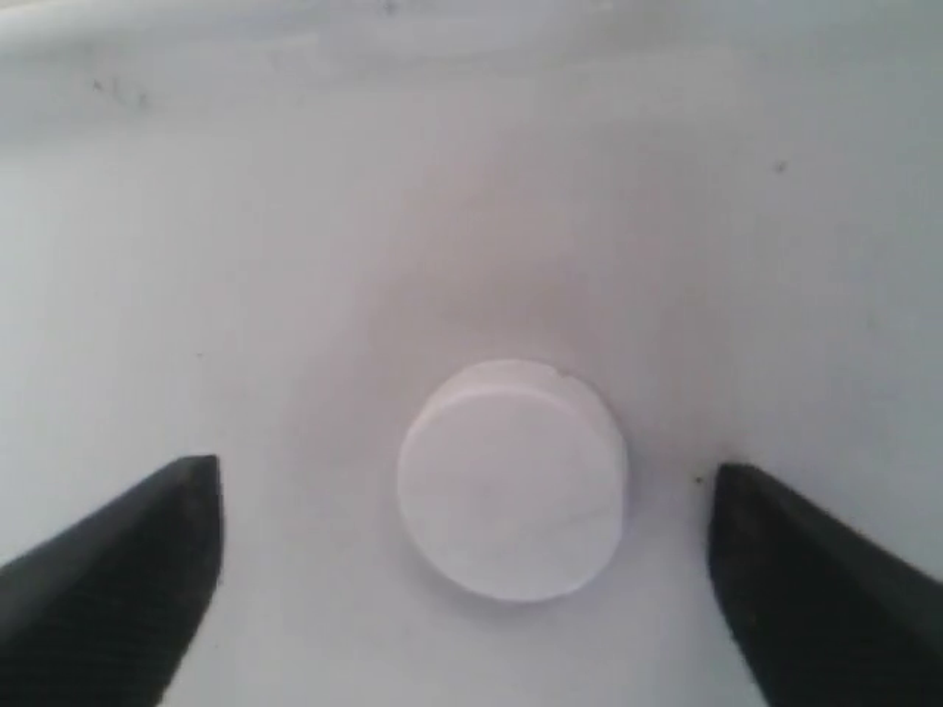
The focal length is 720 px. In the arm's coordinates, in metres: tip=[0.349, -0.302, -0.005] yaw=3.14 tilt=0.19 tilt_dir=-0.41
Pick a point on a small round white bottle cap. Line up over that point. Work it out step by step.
Small round white bottle cap: pixel (513, 479)
Spot straight below the gripper: (482, 499)
Error right in the picture ≈ 0.005 m
Error up in the picture ≈ 0.005 m
Picture right, in the arm's axes = (cos(yaw), sin(yaw)) = (cos(3.14), sin(3.14)) = (-1.000, 0.002)
Picture up, in the arm's axes = (-sin(yaw), cos(yaw)) = (-0.002, -1.000)
Move = error right × picture right + error up × picture up = 0.005 × (-1.000, 0.002) + 0.005 × (-0.002, -1.000) = (-0.005, -0.005) m
Target = tip + move = (0.349, -0.302) + (-0.005, -0.005) = (0.344, -0.307) m
Distance to move = √((-0.005)² + (-0.005)²) = 0.007 m
Already lined up (within 0.02 m)? 0.007 < 0.02, so yes
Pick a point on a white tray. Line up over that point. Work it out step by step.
White tray: pixel (473, 177)
Spot straight below the gripper: (482, 499)
Error right in the picture ≈ -0.004 m
Error up in the picture ≈ 0.054 m
Picture right, in the arm's axes = (cos(yaw), sin(yaw)) = (cos(3.14), sin(3.14)) = (-1.000, 0.002)
Picture up, in the arm's axes = (-sin(yaw), cos(yaw)) = (-0.002, -1.000)
Move = error right × picture right + error up × picture up = -0.004 × (-1.000, 0.002) + 0.054 × (-0.002, -1.000) = (0.004, -0.054) m
Target = tip + move = (0.349, -0.302) + (0.004, -0.054) = (0.353, -0.356) m
Distance to move = √(0.004² + (-0.054)²) = 0.054 m
Already lined up (within 0.02 m)? 0.054 ≥ 0.02, so no
